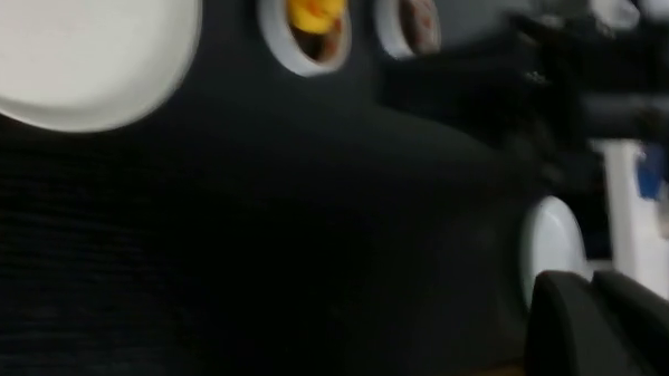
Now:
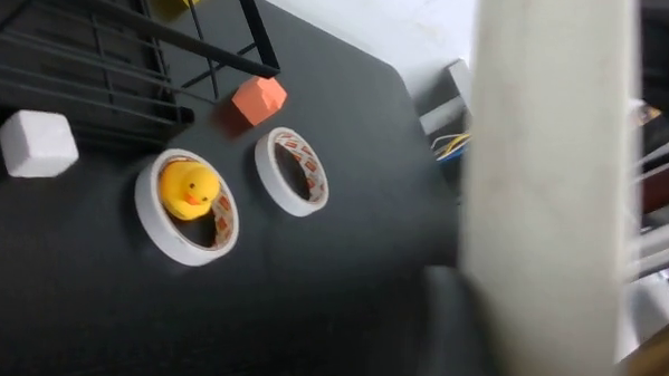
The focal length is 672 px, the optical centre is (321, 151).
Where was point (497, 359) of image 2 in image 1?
on the gripper
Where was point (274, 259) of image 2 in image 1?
[367, 98]
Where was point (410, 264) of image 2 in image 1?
[488, 151]
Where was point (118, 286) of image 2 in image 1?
[228, 68]
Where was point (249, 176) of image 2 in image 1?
[365, 13]
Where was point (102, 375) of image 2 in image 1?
[196, 140]
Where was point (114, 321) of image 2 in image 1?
[217, 98]
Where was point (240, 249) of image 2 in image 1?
[340, 77]
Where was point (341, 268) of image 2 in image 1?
[424, 130]
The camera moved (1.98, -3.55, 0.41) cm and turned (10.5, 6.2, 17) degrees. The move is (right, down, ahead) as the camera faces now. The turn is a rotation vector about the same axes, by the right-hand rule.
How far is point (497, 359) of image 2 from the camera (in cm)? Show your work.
Same point in image 1: it moves with the camera, so can't triangulate
Depth ≈ 8.3 cm
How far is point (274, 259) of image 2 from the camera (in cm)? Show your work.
Same point in image 1: (367, 98)
Lens distortion: small
Without the rotation = (367, 98) rotated by (-10.5, -6.2, -17) degrees = (296, 219)
Disparity in y = 219 − 259 = -40 px
Pixels from centre = 219 − 151 = 68 px
Depth = (focal length × move down − pixels from centre × move ahead) / disparity = (672 × (-3.55) − 68 × 0.41) / (-40) = (-2385.6 − 27.88) / (-40) = -2413.48 / (-40) = 60.3 cm
